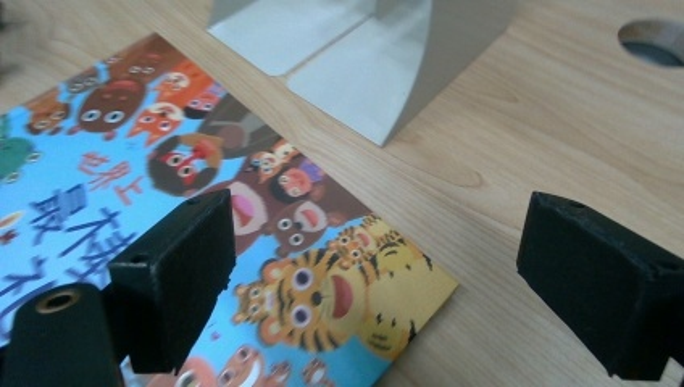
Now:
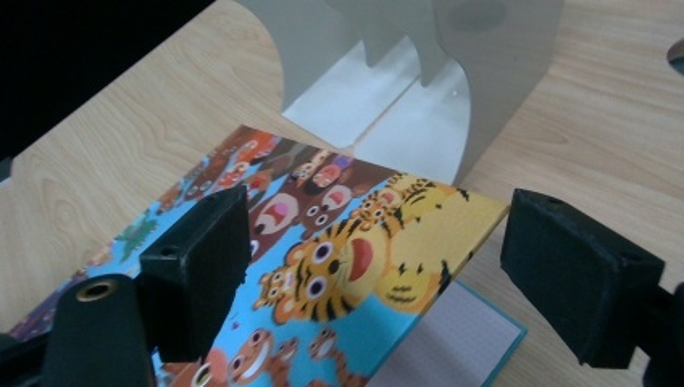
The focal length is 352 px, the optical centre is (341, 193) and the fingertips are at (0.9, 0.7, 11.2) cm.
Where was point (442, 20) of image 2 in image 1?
out of view
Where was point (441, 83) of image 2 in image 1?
[395, 24]
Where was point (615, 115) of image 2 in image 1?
[566, 82]
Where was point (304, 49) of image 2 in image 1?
out of view
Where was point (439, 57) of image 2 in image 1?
out of view
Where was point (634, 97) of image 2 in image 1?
[585, 68]
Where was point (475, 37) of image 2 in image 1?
out of view
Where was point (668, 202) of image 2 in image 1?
[606, 170]
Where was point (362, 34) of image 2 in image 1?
out of view
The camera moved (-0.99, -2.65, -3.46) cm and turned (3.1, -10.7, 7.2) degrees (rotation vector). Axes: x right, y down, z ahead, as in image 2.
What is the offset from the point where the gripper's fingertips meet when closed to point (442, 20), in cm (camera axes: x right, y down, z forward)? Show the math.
Same point in image 1: out of view, so can't triangulate
Estimated depth ≈ 12.7 cm
Right of the camera = (x - centre x) × depth / focal length = (442 - 341) × 12.7 / 352 = 3.6 cm
Down from the camera = (y - centre y) × depth / focal length = (20 - 193) × 12.7 / 352 = -6.2 cm
From the fingertips = (right, down, depth) - fingertips = (3.6, -6.2, 12.7) - (0.9, 0.7, 11.2) = (2.7, -6.9, 1.5) cm
Between the fingers? no
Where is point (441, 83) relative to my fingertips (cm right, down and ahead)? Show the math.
Same point in image 1: (395, 24)
Lens distortion: small
Corrected for the turn = (395, 24) rotated by (-3.1, 10.7, -7.2) degrees = (441, 31)
Disparity in y = 31 - 83 = -52 px
Pixels from centre = 31 - 193 = -162 px
Depth = (focal length × move down - pixels from centre × move ahead) / disparity = (352 × (-2.65) - (-162) × (-3.46)) / (-52) = (-932.8 - 560.52) / (-52) = -1493.32 / (-52) = 28.7 cm
Right of the camera = (x - centre x) × depth / focal length = (441 - 341) × 28.7 / 352 = 8.2 cm
Down from the camera = (y - centre y) × depth / focal length = (83 - 193) × 28.7 / 352 = -9.0 cm
From the fingertips = (right, down, depth) - fingertips = (8.2, -9.0, 28.7) - (0.9, 0.7, 11.2) = (7.3, -9.7, 17.5) cm
Between the fingers? no
